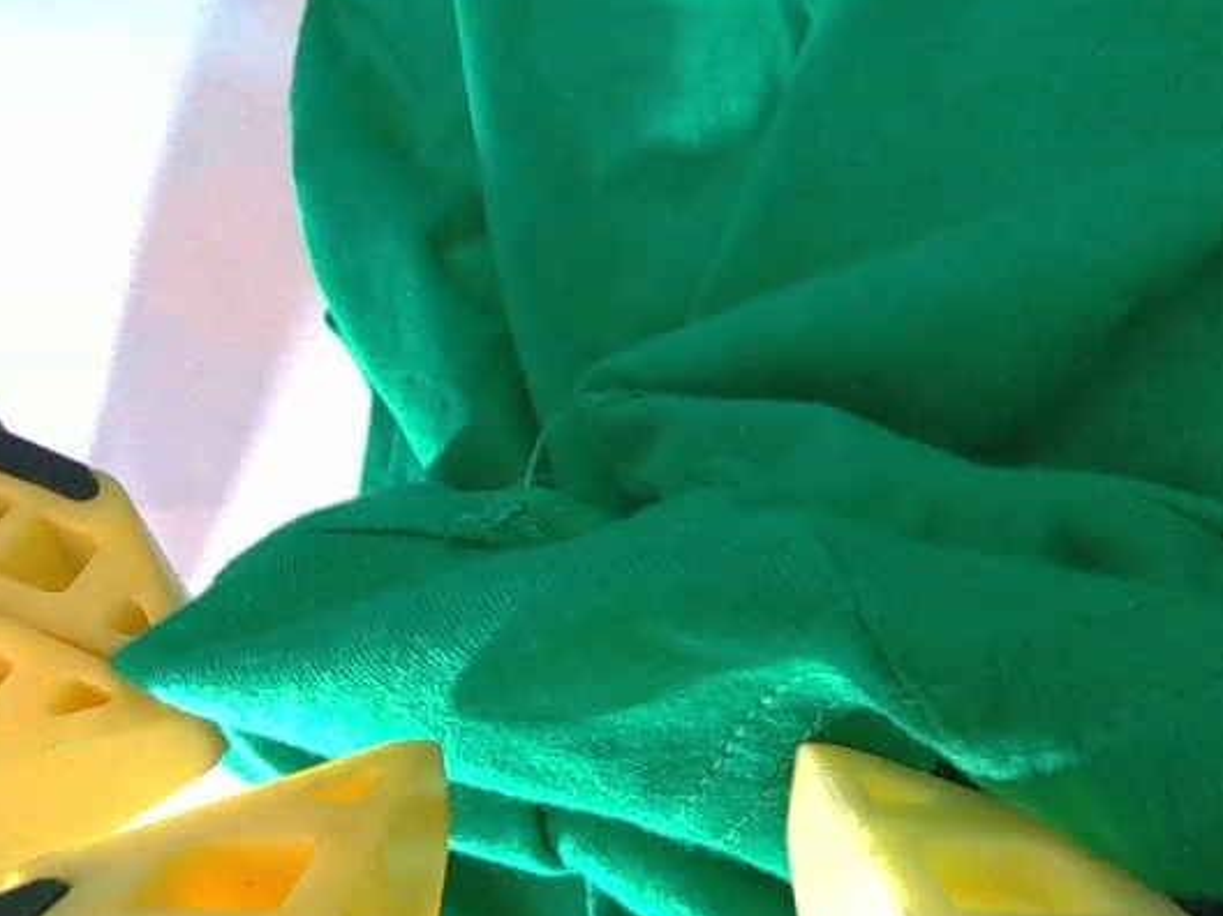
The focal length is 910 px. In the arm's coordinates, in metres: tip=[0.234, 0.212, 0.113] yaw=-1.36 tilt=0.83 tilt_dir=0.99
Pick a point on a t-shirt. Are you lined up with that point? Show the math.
T-shirt: at (796, 602)
Going straight down, the gripper lands at: (648, 777)
Offset right in the picture ≈ 0.019 m
Offset up in the picture ≈ 0.020 m
Picture right, in the arm's axes = (cos(yaw), sin(yaw)) = (cos(-1.36), sin(-1.36)) = (0.209, -0.978)
Picture up, in the arm's axes = (-sin(yaw), cos(yaw)) = (0.978, 0.209)
Move = offset right × picture right + offset up × picture up = 0.019 × (0.209, -0.978) + 0.020 × (0.978, 0.209) = (0.024, -0.014) m
Target = tip + move = (0.234, 0.212) + (0.024, -0.014) = (0.258, 0.198) m
Length of the move = √(0.024² + (-0.014)²) = 0.028 m
Lined up (within 0.02 m)? 0.028 ≥ 0.02, so no
